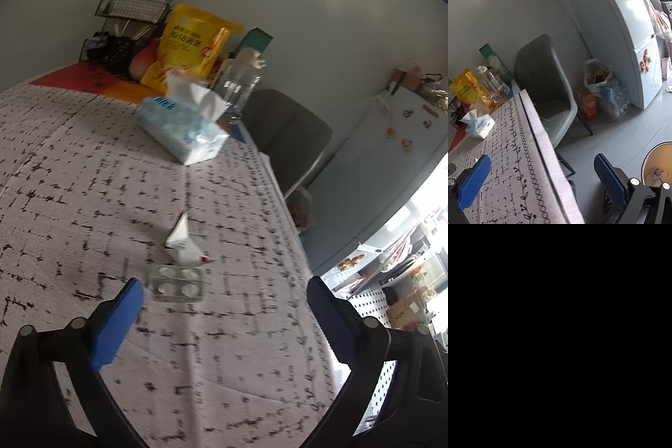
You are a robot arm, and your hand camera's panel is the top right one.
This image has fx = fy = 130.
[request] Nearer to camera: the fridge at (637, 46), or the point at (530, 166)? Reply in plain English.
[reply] Comparing the fridge at (637, 46) with the point at (530, 166), the nearer to the camera is the point at (530, 166).
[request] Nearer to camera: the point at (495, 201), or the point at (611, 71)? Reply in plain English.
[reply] Comparing the point at (495, 201) with the point at (611, 71), the nearer to the camera is the point at (495, 201).
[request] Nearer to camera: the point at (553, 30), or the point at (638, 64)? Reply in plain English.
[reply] Comparing the point at (553, 30) with the point at (638, 64), the nearer to the camera is the point at (638, 64).
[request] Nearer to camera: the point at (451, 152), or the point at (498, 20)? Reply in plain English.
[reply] Comparing the point at (451, 152) with the point at (498, 20), the nearer to the camera is the point at (451, 152).
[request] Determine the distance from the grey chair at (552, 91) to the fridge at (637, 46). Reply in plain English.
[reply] The distance from the grey chair at (552, 91) to the fridge at (637, 46) is 717 mm.
